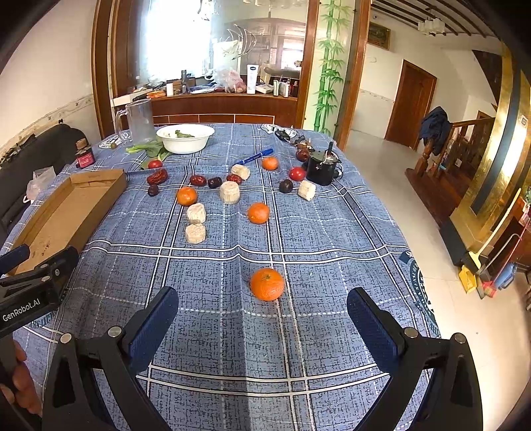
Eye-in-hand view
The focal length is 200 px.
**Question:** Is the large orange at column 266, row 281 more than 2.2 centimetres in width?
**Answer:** yep

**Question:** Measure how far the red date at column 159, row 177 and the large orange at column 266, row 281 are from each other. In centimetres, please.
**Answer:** 30.1 centimetres

